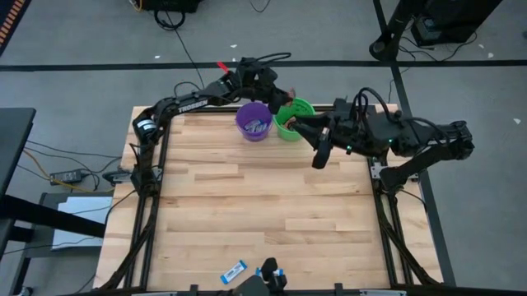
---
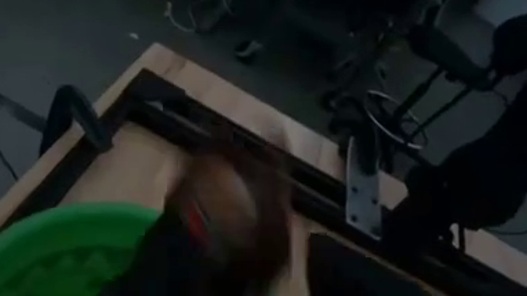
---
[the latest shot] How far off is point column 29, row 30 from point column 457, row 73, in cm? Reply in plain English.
Approximately 201 cm.
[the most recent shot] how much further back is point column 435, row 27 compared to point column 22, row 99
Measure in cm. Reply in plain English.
About 96 cm further away.
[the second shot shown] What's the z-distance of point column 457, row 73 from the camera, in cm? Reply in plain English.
About 232 cm from the camera.
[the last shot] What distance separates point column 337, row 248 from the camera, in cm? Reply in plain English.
Close to 10 cm.
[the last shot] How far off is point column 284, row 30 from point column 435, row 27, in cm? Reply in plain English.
Roughly 84 cm in a straight line.
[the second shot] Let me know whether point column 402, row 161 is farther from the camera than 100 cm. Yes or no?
yes
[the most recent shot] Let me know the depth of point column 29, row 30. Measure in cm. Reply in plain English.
About 187 cm from the camera.
